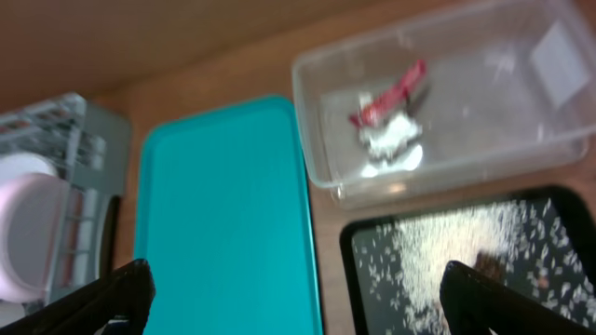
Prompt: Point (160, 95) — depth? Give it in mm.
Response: 615

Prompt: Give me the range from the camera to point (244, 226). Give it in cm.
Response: 47.0

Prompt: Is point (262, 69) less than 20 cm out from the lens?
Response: Nope

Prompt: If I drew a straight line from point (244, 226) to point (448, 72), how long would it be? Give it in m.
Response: 0.385

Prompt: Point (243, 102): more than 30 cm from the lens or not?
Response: Yep

